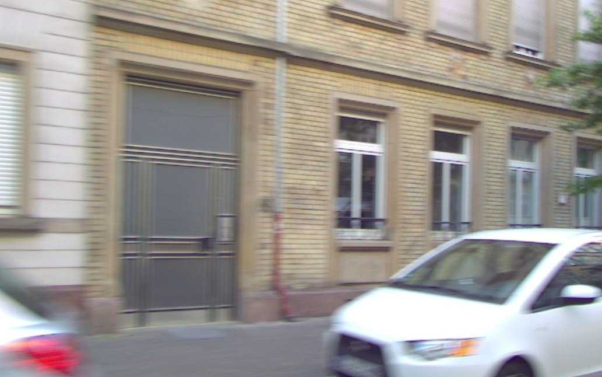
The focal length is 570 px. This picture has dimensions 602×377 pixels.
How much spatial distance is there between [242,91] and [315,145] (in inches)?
56.8

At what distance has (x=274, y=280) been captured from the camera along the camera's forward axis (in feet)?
28.2

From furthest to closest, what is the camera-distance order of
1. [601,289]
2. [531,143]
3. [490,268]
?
[531,143]
[490,268]
[601,289]

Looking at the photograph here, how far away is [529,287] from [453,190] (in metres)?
7.76

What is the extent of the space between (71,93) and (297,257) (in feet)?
12.9

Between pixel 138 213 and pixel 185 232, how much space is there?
0.74 m

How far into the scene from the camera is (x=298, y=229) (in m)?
8.98

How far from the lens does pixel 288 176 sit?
8.89 meters

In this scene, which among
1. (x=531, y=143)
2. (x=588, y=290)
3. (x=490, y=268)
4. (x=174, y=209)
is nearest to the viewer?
(x=588, y=290)

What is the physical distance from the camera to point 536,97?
11.8 m

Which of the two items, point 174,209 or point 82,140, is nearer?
point 82,140

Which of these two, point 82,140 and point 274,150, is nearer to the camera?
point 82,140

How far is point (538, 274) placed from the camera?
4592 mm

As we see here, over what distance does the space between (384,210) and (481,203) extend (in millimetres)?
2325

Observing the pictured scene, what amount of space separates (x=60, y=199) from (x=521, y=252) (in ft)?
18.0

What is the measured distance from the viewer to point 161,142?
8115mm

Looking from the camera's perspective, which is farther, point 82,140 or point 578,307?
point 82,140

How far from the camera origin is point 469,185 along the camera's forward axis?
11047 mm

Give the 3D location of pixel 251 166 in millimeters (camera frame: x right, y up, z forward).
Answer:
(-729, 301, 8525)

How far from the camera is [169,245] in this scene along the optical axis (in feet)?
26.4

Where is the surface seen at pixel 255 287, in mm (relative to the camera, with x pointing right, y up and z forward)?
(-672, -1416, 8446)

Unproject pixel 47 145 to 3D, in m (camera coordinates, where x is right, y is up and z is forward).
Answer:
(-3.15, 0.50, 7.20)

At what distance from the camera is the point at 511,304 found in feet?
14.2
